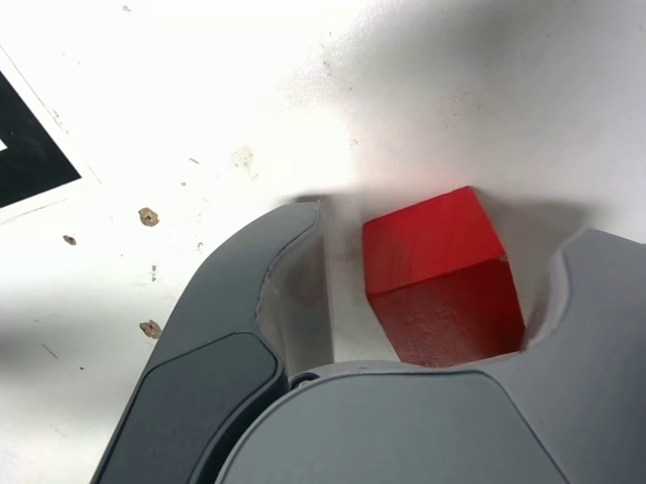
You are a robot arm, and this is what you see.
camera range to the red cube at (443, 281): 109 mm.
camera range to point (371, 23): 108 mm.
camera range to point (206, 69): 118 mm.
camera range to point (401, 230): 130 mm.
camera range to point (598, 15): 103 mm.
camera range to point (180, 46): 114 mm.
